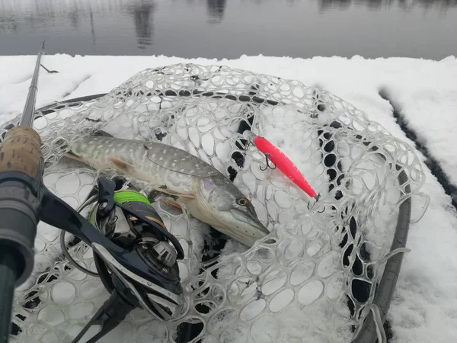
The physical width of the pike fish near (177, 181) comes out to 5.4 centimetres.
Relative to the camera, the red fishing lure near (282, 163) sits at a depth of 54.2 centimetres.
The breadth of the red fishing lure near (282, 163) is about 1.7 centimetres.
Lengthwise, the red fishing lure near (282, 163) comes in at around 11.1 centimetres.
